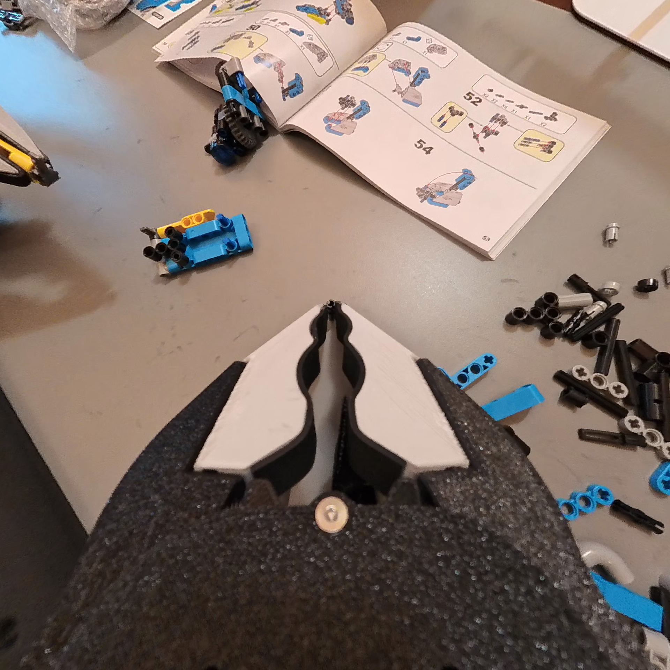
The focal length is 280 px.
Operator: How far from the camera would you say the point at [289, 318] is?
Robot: 16.9 cm
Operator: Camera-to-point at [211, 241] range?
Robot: 18.7 cm
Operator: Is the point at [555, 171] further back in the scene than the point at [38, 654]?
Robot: yes
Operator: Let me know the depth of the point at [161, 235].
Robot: 18.4 cm
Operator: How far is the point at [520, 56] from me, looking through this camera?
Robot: 21.1 cm
